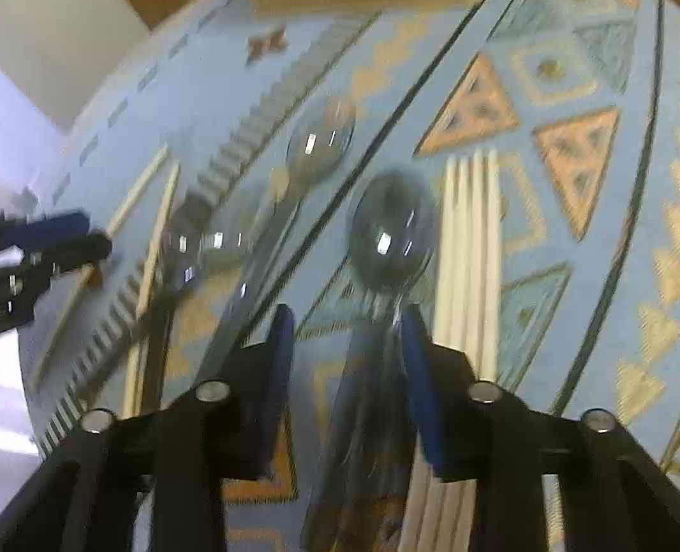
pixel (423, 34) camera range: 21.3 centimeters
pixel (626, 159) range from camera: 15.1 centimeters
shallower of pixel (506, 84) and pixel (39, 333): pixel (506, 84)
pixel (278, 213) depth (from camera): 19.6 centimeters
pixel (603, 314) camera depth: 13.7 centimeters
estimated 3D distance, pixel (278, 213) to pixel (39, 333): 20.7 centimeters
